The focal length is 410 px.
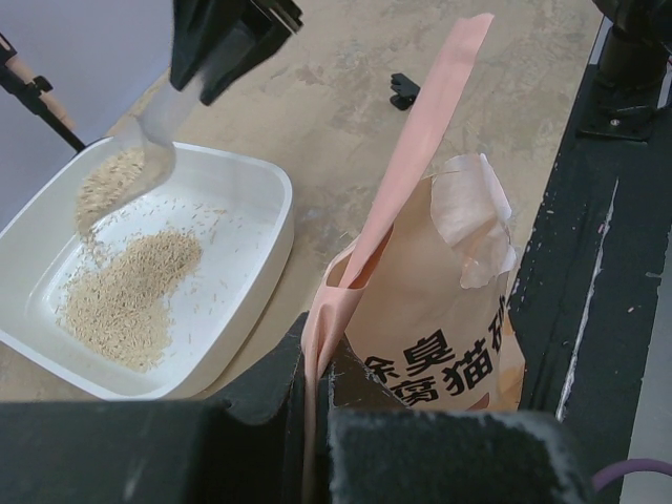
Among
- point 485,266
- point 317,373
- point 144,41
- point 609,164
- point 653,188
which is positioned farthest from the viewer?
point 144,41

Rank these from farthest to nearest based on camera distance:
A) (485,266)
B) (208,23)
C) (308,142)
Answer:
(308,142), (208,23), (485,266)

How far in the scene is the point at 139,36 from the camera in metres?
0.749

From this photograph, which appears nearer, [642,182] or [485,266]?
[485,266]

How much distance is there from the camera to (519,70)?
0.543 m

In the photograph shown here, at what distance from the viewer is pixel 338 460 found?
0.031 metres

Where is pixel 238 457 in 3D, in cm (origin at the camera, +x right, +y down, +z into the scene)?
(-1.1, 2.2, 4.5)

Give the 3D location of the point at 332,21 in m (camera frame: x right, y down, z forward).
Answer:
(-0.019, -0.417, 0.724)

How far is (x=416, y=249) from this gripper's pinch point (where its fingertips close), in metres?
0.045

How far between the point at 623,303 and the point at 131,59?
2.785 ft

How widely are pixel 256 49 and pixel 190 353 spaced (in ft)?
0.990

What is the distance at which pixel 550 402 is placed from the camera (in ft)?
1.061

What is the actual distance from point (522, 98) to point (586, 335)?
31.9 cm

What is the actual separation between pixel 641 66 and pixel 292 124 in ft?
1.392

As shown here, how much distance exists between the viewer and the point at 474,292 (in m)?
0.173

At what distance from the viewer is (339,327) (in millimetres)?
98

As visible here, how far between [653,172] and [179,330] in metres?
0.521

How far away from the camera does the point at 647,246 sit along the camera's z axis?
369 mm

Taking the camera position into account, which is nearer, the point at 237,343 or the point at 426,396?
the point at 426,396

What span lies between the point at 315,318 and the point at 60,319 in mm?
528

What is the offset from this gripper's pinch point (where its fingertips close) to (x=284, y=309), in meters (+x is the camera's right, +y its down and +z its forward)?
(-0.054, 0.032, 0.286)

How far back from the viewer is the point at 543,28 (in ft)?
1.895

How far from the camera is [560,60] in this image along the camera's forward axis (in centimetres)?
53.5

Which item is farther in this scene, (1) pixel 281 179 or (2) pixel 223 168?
(2) pixel 223 168

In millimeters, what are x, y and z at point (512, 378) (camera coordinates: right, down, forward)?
(103, 74, 246)

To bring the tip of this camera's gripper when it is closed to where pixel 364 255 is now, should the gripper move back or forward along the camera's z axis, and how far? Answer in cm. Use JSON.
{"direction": "back", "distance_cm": 5.0}

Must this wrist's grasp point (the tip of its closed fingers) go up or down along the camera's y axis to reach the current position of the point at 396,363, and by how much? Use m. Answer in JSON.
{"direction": "down", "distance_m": 0.021}
